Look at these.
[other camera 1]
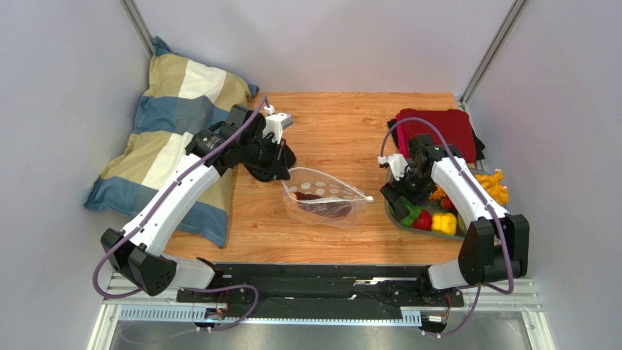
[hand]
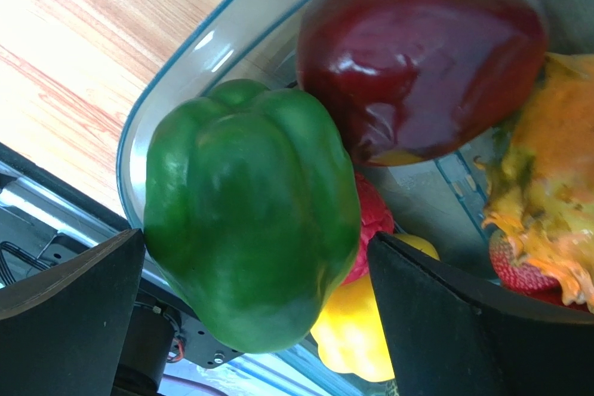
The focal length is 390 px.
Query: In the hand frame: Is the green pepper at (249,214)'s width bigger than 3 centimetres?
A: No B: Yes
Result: B: Yes
